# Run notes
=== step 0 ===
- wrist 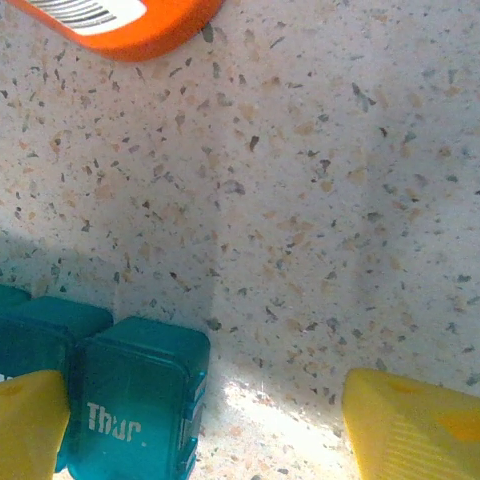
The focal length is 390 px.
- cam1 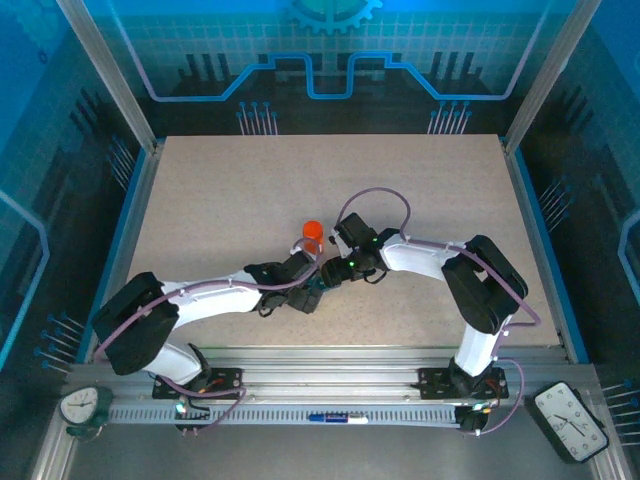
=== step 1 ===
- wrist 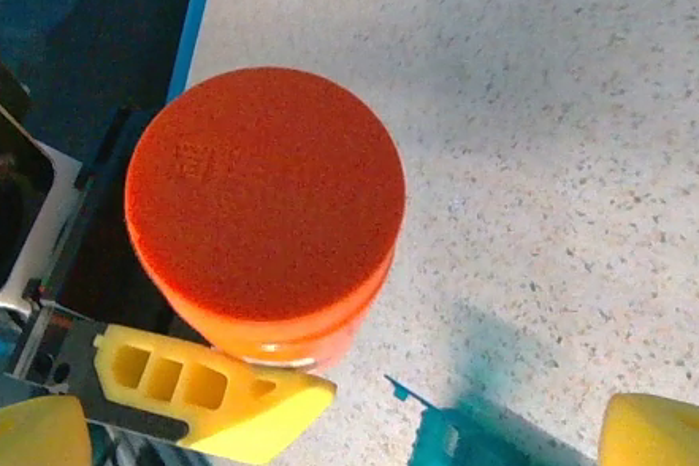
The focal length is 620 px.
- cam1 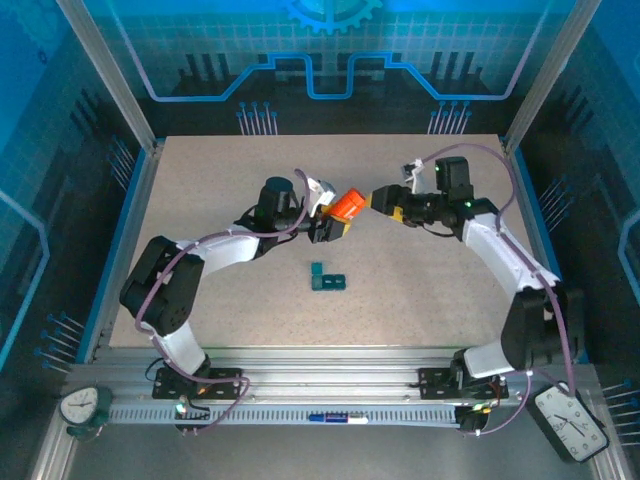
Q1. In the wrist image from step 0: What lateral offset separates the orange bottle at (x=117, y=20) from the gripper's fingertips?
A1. Just about 0.018 m left.

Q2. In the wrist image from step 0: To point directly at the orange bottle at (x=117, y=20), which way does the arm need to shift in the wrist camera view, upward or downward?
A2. Should be up.

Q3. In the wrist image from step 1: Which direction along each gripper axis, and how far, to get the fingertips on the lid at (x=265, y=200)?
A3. 0.013 m left, 0.026 m up and 0.025 m forward from the fingertips.

